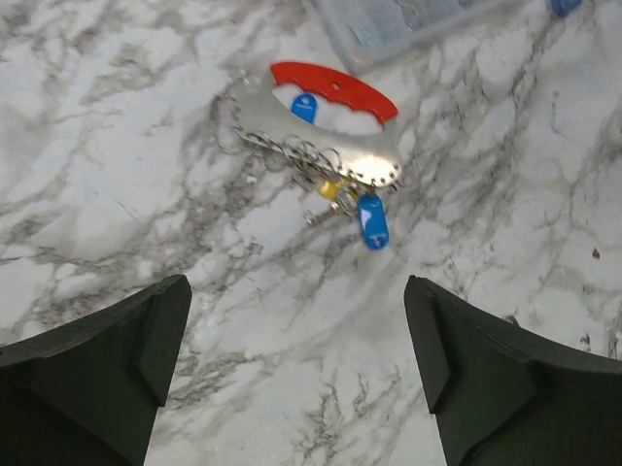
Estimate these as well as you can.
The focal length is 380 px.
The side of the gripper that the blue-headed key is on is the right.
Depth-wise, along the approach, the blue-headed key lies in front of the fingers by 136 millimetres.
